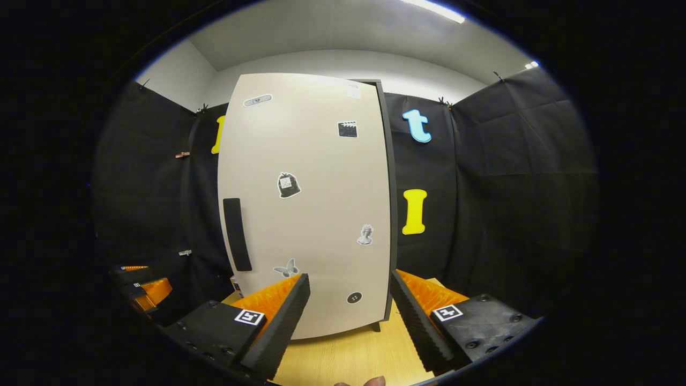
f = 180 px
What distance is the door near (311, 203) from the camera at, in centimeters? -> 30.4 centimeters
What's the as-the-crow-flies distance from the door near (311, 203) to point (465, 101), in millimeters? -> 1256 millimeters
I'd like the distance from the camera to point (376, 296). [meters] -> 0.360 meters
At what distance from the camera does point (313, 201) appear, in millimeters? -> 306 millimeters
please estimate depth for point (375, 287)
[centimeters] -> 35.7 centimeters
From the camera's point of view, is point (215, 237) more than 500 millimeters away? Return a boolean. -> true
